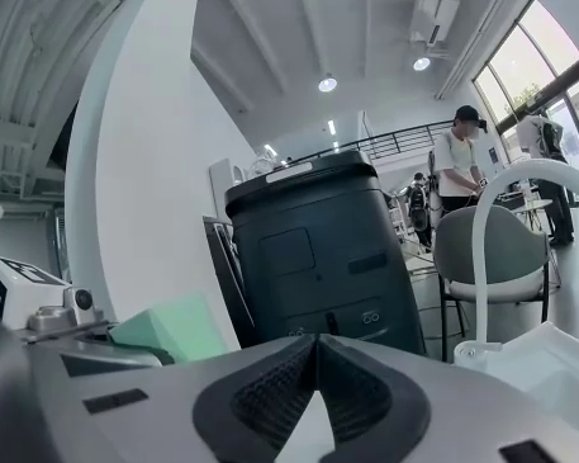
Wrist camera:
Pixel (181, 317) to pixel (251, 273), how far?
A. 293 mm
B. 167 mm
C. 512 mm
C

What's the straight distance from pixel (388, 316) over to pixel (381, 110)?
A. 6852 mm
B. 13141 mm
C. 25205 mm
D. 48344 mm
A

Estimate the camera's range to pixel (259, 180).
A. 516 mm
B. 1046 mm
A

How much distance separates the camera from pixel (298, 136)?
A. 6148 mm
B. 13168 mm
A

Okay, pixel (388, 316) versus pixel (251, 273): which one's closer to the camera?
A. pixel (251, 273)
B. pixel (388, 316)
B

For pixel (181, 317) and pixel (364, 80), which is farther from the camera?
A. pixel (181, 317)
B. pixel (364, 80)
B

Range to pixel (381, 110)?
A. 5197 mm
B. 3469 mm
A

